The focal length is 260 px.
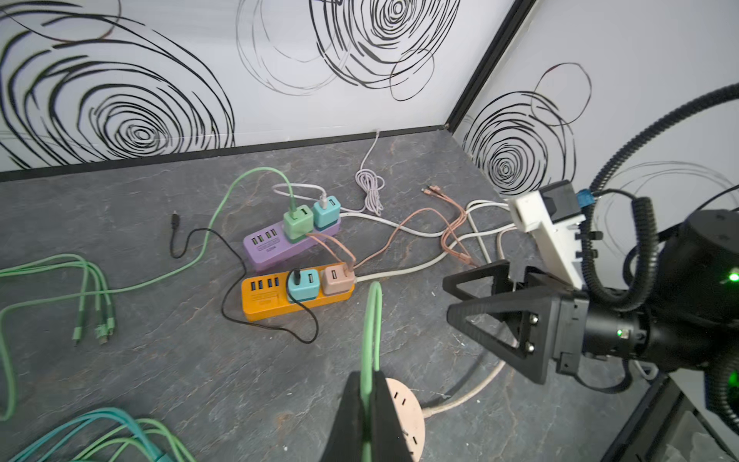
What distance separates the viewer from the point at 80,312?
0.312 metres

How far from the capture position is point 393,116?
2.255ft

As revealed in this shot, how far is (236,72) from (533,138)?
0.666m

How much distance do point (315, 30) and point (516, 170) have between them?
1.879 feet

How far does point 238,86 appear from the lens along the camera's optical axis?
0.465 metres

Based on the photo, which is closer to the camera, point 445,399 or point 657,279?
point 657,279

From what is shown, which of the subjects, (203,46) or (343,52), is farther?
(343,52)

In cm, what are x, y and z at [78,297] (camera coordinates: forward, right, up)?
(32.4, -36.4, -7.3)

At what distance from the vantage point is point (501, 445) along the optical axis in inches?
14.70

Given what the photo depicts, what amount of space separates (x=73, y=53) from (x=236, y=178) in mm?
240

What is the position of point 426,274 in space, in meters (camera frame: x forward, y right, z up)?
(0.486, 0.112, -0.070)

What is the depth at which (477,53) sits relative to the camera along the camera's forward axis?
2.125ft

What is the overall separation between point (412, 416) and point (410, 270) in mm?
212

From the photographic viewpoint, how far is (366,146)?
2.052ft

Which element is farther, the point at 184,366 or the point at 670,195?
the point at 670,195

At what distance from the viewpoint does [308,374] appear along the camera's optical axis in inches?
13.86

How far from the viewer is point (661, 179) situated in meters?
0.468

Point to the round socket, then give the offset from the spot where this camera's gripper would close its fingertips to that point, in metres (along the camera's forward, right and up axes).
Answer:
(406, 412), offset (0.241, 0.052, -0.165)

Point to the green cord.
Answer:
[370, 320]
